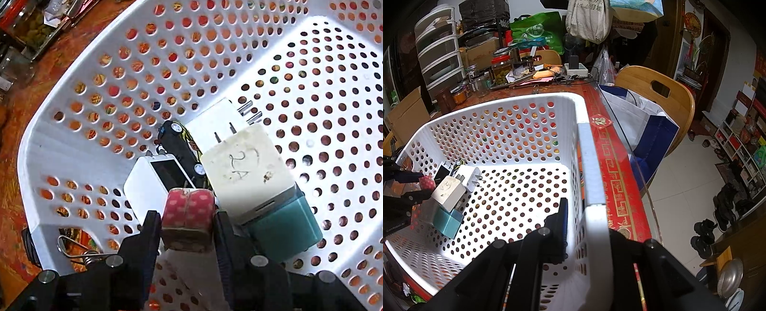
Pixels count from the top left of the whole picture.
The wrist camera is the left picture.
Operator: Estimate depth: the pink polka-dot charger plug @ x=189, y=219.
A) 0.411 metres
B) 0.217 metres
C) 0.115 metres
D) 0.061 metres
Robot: C)
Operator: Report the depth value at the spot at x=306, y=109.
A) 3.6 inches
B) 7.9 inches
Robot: B)
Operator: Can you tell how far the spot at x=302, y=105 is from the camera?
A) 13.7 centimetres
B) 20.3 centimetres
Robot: B)
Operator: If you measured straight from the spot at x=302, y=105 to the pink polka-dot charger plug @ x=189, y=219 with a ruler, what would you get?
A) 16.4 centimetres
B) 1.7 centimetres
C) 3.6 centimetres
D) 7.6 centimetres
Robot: A)
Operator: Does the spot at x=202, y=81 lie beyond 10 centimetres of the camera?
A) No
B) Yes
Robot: B)
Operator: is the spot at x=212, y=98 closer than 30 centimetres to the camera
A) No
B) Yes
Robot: B)
